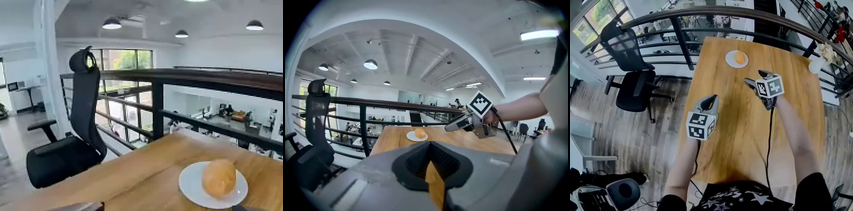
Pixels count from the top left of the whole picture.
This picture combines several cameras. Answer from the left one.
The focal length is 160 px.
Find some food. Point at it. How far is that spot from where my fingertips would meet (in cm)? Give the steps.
Where the fingertips would meet: pixel (156, 202), depth ≈ 10.7 cm
Food: pixel (220, 176), depth ≈ 30.4 cm
Forward = object depth − fingertip depth = 30.4 − 10.7 = 19.7 cm
Right of the fingertips ≈ 11.4 cm
Down from the fingertips ≈ 4.5 cm
Total distance = √(forward² + right² + down²) = √(19.7² + 11.4² + 4.5²) = 23.2 cm
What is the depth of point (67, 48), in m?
4.43
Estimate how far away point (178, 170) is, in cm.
40.9
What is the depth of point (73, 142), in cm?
98.1
